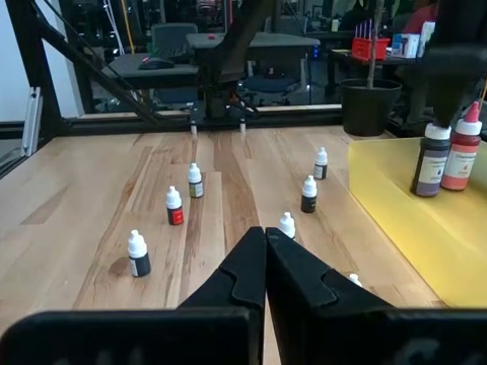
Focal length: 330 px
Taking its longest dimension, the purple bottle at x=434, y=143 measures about 94 mm.
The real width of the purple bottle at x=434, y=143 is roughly 36 mm.
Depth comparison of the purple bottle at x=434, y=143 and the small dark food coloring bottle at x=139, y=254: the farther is the purple bottle.
